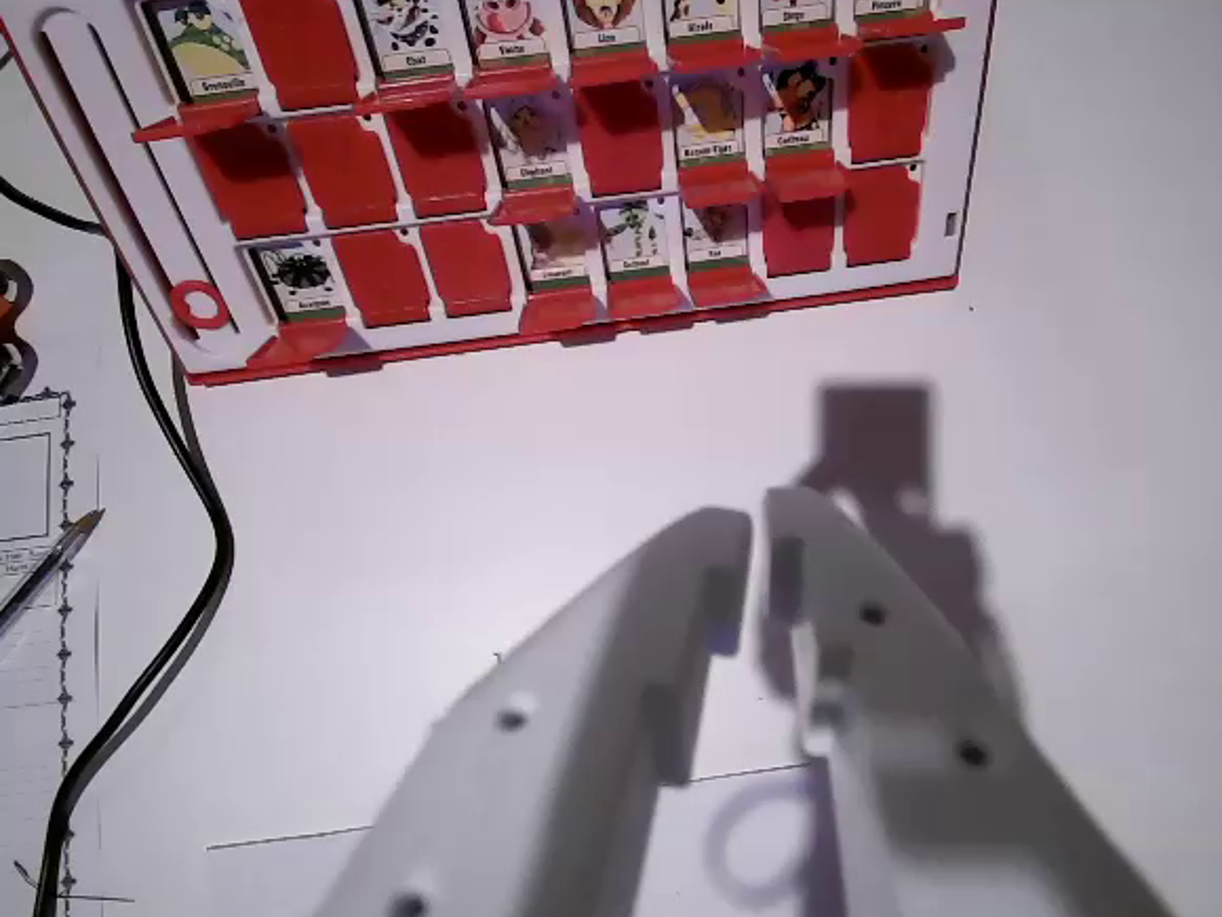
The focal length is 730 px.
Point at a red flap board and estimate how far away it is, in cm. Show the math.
Position in the image: (928, 190)
Opposite edges: (85, 169), (974, 169)
Apparent span = 974 - 85 = 889 px
Real span: about 30.4 cm
Distance = focal length * real span / apparent span = 730 * 30.4 / 889 = 25.0 cm
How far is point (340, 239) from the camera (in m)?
0.262
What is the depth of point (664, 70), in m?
0.239
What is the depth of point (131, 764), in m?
0.268
